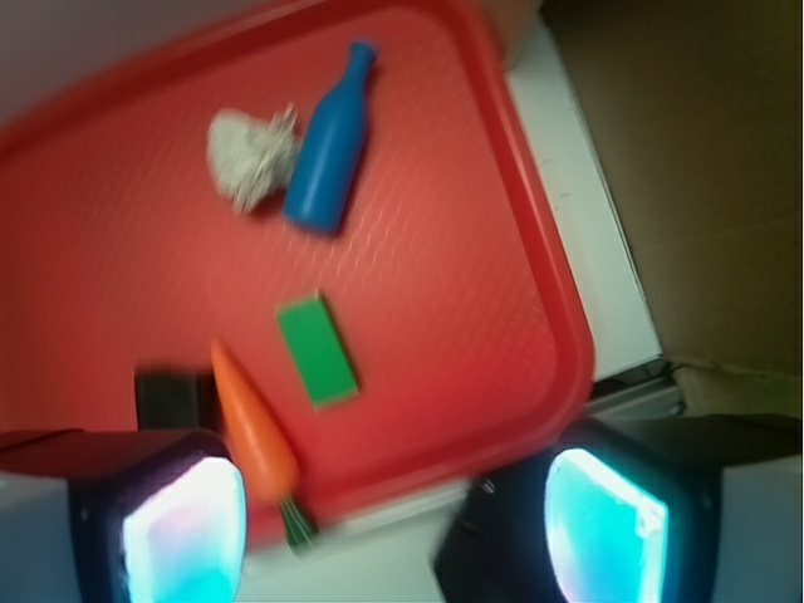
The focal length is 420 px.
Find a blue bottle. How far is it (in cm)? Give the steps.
Location: (327, 157)
Edges: (307, 127), (363, 143)
Size in the image = √((363 - 307)² + (143 - 127)²) = 58 px
Actual size ≈ 3.4 cm
Distance = focal length · actual size / size in the image = 420 · 3.4 / 58 = 24.6 cm
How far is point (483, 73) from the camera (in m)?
0.248
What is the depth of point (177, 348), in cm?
26.6
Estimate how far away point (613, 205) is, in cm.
26.0
